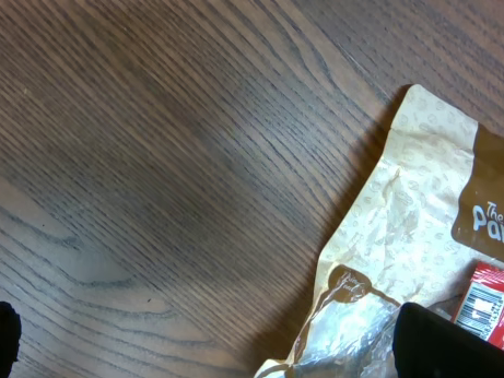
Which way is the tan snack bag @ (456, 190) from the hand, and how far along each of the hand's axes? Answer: Right: 12.4 centimetres, up: 0.1 centimetres, forward: 8.3 centimetres.
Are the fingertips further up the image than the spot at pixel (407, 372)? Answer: Yes.
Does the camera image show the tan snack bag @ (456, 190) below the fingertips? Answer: No.
